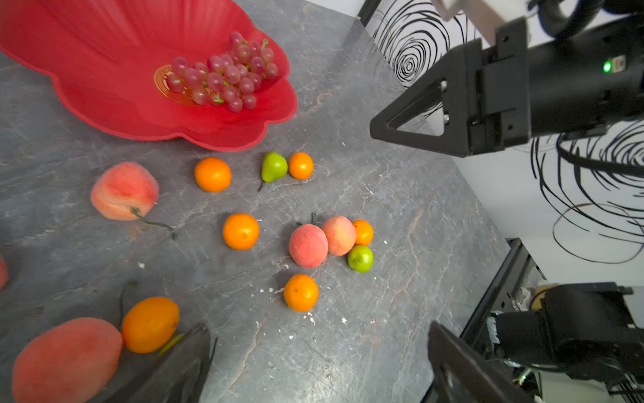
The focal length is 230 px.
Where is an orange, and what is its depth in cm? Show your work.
Pixel: (151, 321)
Endpoints: (133, 307), (167, 341)
Size in the image = sqrt((167 - 133)**2 + (341 - 307)**2) = 48 px
True size ~ 3.2 cm
Depth = focal length * true size / size in the image = 230 * 3.2 / 48 = 15.3 cm
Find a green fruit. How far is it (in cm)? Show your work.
Pixel: (361, 255)
Endpoints: (347, 256), (373, 260)
Size in the image = sqrt((373 - 347)**2 + (260 - 256)**2) = 26 px
True size ~ 3.0 cm
Depth = focal length * true size / size in the image = 230 * 3.0 / 26 = 26.5 cm
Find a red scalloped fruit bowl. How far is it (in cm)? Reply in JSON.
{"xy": [99, 45], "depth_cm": 23.3}
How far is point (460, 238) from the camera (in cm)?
42.9
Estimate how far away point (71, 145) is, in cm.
19.4
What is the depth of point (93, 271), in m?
0.17
